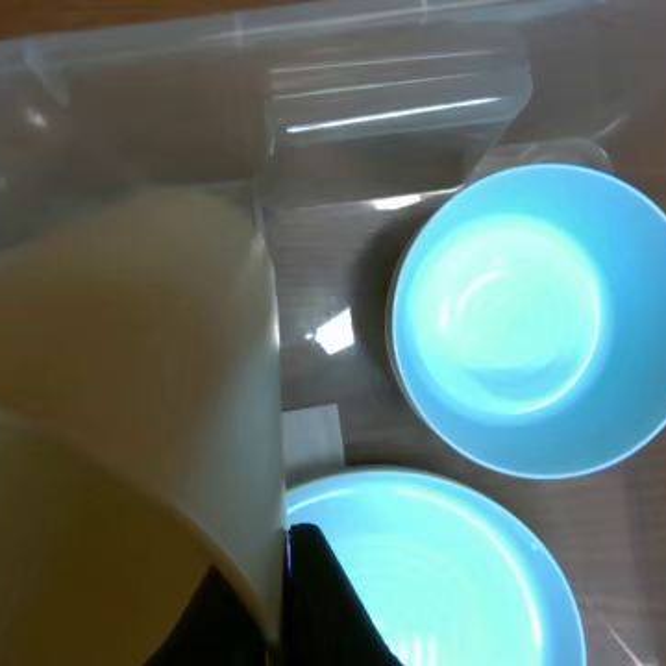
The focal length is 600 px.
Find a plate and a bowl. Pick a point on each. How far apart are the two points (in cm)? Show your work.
Plate: at (465, 574), depth: about 29.2 cm
Bowl: at (548, 317), depth: about 26.3 cm
Gap across the image: about 12.8 cm
Depth gap = 29.2 - 26.3 = 2.9 cm
Straight-line distance = sqrt(gap across the image^2 + depth gap^2) = sqrt(12.8^2 + 2.9^2) = 13.1 cm
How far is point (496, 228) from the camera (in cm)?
26.3
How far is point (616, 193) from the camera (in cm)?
23.1
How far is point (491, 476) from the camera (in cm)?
30.3
